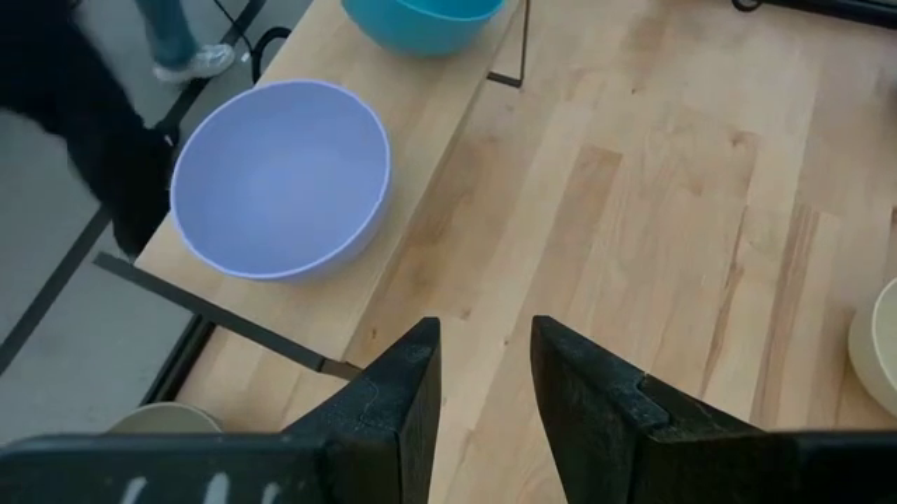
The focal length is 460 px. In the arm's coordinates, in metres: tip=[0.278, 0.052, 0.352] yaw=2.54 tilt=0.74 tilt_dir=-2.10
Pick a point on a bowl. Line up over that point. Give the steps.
Bowl: at (282, 177)
Spot straight below the gripper: (488, 414)
Gap right in the image ≈ -0.155 m
Gap up in the image ≈ 0.165 m
Image right, in the arm's axes = (cos(yaw), sin(yaw)) = (cos(2.54), sin(2.54)) = (-0.824, 0.566)
Image up, in the arm's axes = (-sin(yaw), cos(yaw)) = (-0.566, -0.824)
Move = gap right × image right + gap up × image up = -0.155 × (-0.824, 0.566) + 0.165 × (-0.566, -0.824) = (0.034, -0.224) m
Goal = tip + move = (0.278, 0.052) + (0.034, -0.224) = (0.312, -0.172) m
Distance to move = √(0.034² + (-0.224)²) = 0.227 m
Lined up before moving (within 0.02 m)? 0.227 ≥ 0.02, so no
